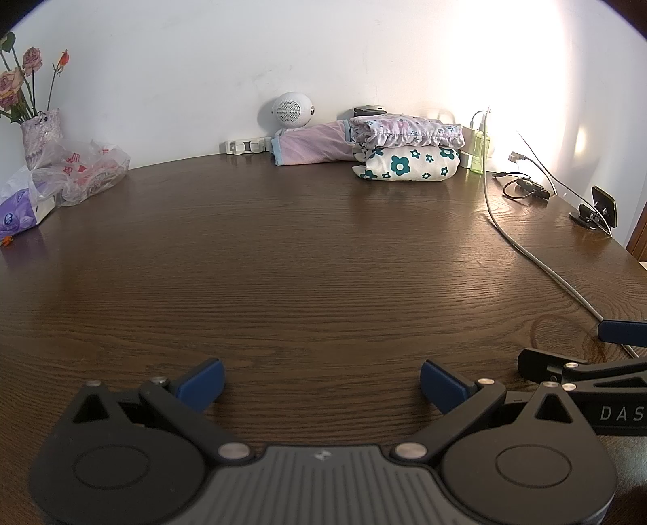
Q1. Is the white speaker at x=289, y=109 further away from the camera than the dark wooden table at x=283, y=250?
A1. Yes

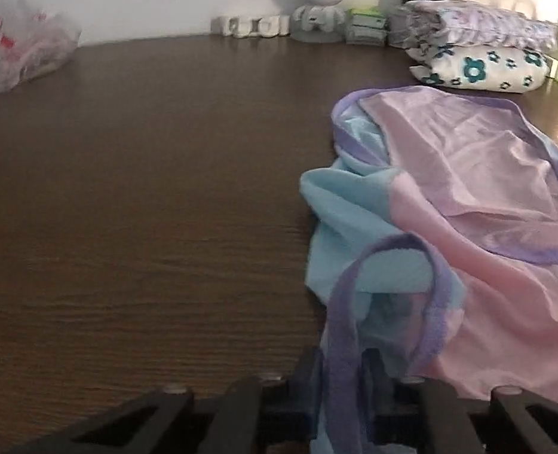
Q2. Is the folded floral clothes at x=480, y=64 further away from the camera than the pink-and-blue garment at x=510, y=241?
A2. Yes

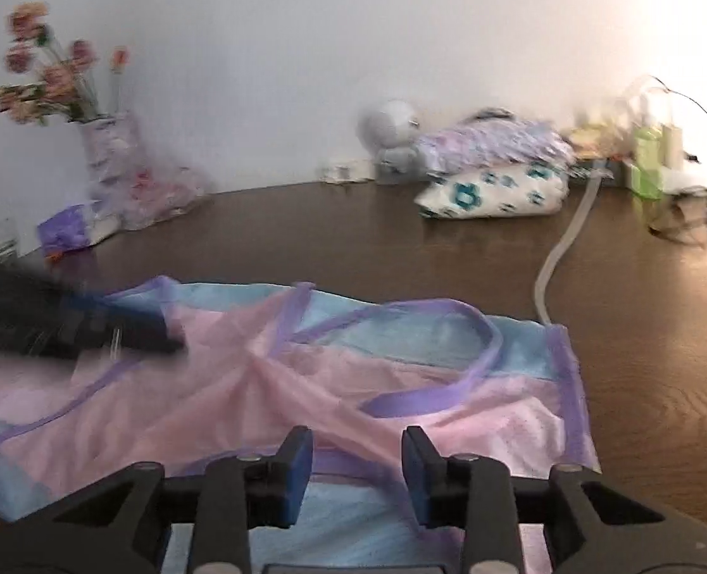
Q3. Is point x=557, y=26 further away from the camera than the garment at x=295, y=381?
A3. Yes

